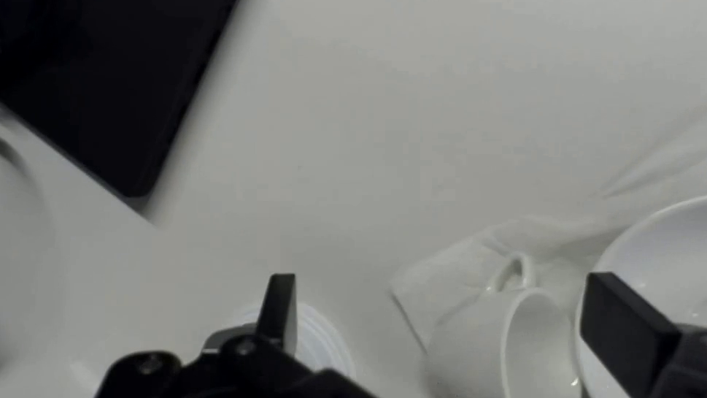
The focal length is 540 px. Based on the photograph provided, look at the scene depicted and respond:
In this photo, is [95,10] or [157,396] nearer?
[157,396]

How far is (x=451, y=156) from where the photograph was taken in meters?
0.266

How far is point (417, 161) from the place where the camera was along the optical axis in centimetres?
27.2

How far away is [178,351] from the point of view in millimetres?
336

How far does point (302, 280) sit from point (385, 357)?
6.2cm

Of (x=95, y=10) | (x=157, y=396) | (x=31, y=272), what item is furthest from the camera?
(x=31, y=272)

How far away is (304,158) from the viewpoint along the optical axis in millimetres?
297

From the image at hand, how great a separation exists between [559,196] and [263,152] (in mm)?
160

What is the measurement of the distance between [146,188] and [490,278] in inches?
8.46

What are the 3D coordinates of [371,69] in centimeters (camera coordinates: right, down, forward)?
(0.9, -6.7, 28.1)

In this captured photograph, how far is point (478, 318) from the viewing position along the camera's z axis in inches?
9.49

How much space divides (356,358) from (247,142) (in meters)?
0.137

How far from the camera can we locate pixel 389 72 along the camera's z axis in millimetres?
277

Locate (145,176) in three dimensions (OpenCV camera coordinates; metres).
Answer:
(-0.129, -0.014, 0.331)

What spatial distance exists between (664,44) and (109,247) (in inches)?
13.16

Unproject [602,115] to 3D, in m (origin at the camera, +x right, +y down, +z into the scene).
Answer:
(0.109, -0.037, 0.240)

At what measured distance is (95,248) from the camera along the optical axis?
361 mm

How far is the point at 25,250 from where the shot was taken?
38.9 cm

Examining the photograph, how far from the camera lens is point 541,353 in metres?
0.249

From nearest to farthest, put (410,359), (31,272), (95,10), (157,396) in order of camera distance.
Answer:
(157,396)
(410,359)
(95,10)
(31,272)

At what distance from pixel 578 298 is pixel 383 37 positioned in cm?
15.8

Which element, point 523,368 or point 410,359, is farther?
point 410,359

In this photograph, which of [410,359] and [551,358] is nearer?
[551,358]
